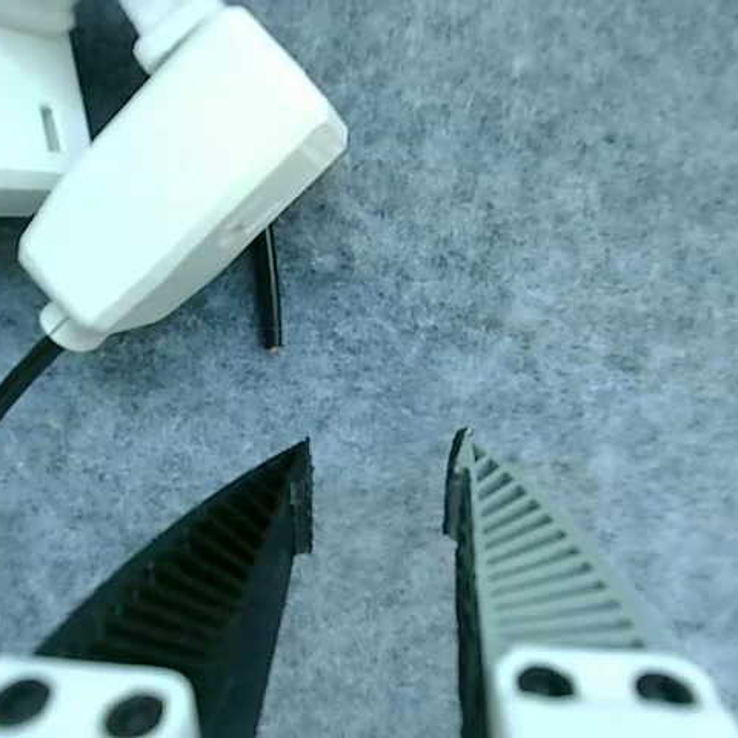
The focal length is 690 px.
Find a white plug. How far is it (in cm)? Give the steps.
Location: (231, 131)
Endpoints: (45, 291), (288, 56)
Apparent span = sqrt((288 - 45)^2 + (291 - 56)^2) = 338 px
Actual span: about 4.7 cm
Depth = focal length * actual span / apparent span = 690 * 4.7 / 338 = 9.6 cm
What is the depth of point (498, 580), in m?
0.091
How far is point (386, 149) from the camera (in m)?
0.122
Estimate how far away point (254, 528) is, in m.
0.104
